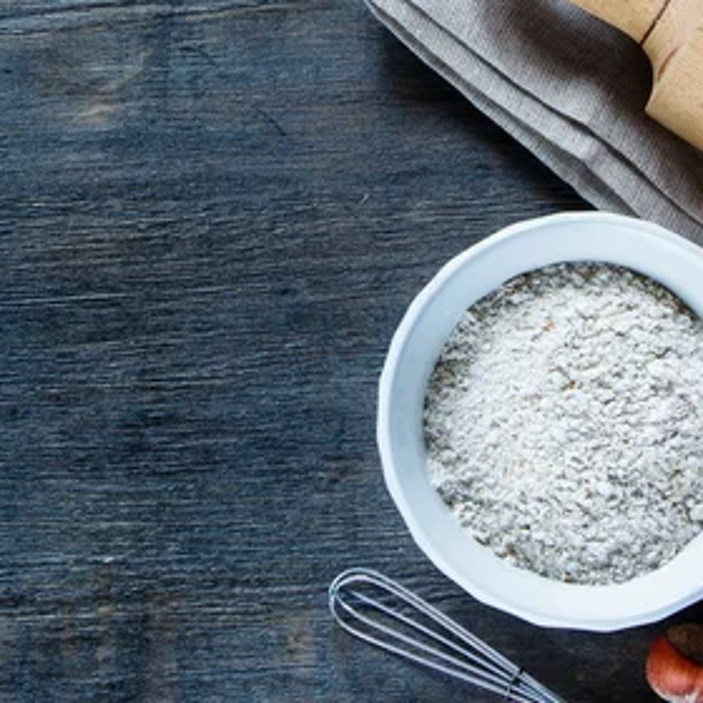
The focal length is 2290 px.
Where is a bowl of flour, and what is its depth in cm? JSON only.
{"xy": [586, 420], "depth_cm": 61.4}
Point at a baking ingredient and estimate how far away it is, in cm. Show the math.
Location: (583, 423)
Opposite edges: (483, 300), (681, 546)
Apparent size = √((681 - 483)² + (546 - 300)²) = 316 px
Real size ≈ 8.5 cm
Depth = focal length × real size / apparent size = 2290 × 8.5 / 316 = 61.6 cm
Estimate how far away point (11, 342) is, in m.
0.661
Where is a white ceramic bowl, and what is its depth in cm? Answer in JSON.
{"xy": [686, 287], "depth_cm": 62.1}
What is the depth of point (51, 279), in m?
0.660
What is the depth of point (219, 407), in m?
0.658
